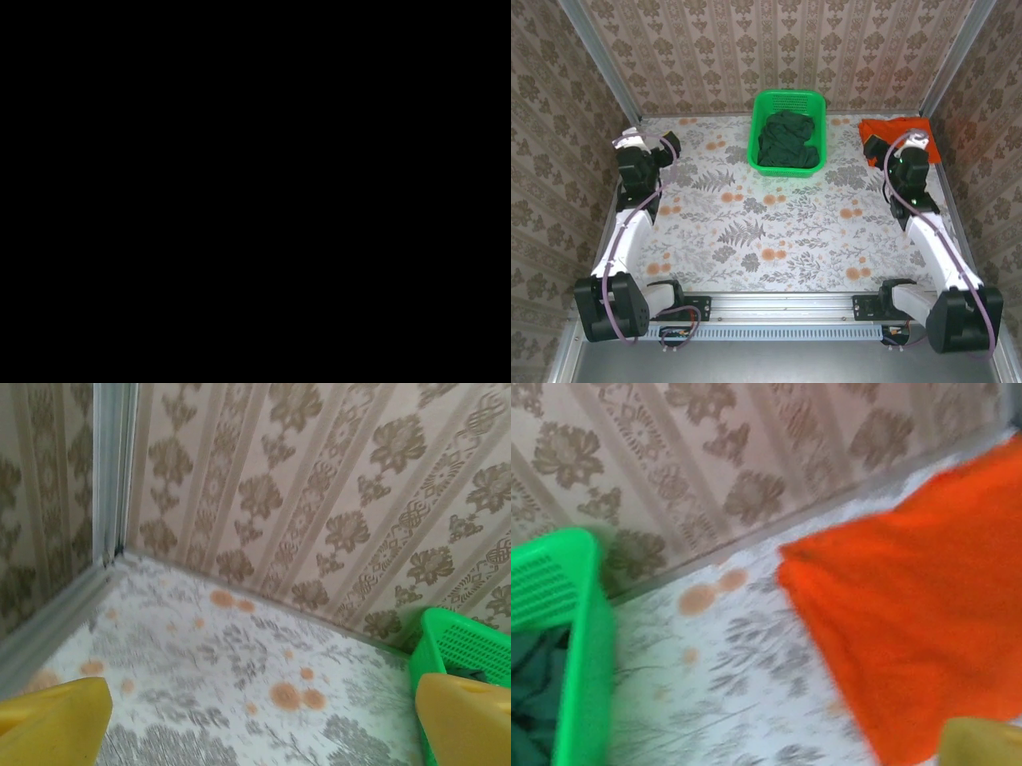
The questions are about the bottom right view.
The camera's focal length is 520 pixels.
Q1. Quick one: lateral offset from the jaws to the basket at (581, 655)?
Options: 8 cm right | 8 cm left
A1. 8 cm left

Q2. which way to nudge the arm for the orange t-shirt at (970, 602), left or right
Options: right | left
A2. right

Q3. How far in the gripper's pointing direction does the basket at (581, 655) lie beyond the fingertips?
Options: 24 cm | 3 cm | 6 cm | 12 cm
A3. 24 cm

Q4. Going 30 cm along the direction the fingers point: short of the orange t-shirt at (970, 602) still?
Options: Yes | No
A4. No

